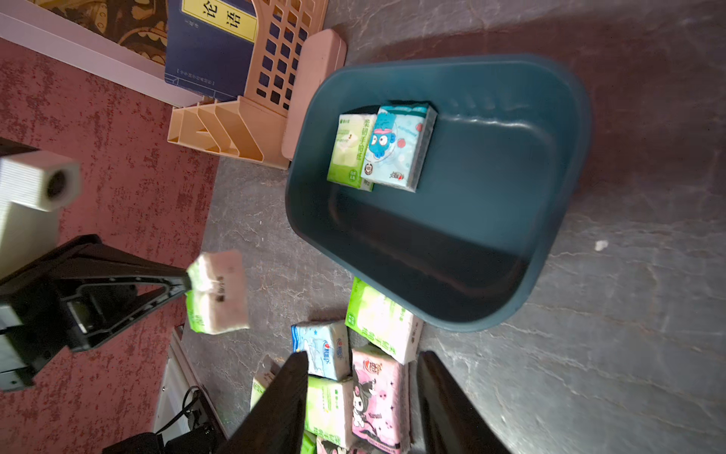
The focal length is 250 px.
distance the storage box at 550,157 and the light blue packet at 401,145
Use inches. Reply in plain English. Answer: Taking depth into account, the storage box at 550,157 and the light blue packet at 401,145 are 4.5 inches apart.
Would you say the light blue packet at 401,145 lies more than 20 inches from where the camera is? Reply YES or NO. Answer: NO
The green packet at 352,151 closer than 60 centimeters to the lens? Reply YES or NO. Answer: YES
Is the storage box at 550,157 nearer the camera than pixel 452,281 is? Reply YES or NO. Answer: YES
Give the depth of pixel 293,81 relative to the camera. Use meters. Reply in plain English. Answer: Measured from the camera, pixel 293,81 is 0.377 meters away.
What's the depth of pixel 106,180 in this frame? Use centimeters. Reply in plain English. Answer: Along the camera's viewing axis, pixel 106,180 is 50.6 centimeters out.
